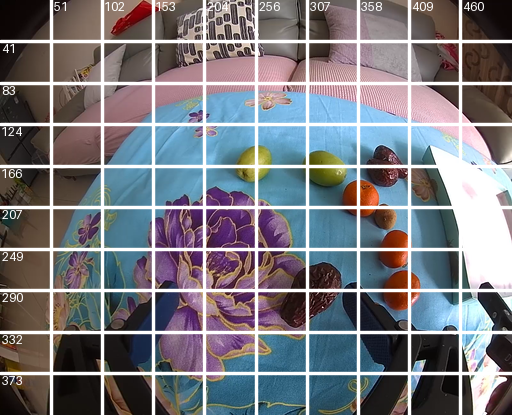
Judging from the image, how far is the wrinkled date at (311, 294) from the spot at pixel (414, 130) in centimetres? 37.6
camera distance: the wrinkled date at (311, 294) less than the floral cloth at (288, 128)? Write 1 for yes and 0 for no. 1
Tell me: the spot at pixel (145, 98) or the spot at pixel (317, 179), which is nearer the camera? spot at pixel (317, 179)
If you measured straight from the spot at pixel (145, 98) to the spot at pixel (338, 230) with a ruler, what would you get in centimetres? 69.9
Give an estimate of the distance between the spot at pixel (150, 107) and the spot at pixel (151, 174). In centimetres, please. 41.3
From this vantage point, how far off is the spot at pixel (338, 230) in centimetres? 18.0
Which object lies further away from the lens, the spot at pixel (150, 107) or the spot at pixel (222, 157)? spot at pixel (150, 107)
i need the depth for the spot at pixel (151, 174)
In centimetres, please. 24.3
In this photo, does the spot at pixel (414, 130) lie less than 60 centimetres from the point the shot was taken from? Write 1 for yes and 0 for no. 1
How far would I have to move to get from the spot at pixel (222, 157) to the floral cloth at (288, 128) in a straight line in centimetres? 11.2
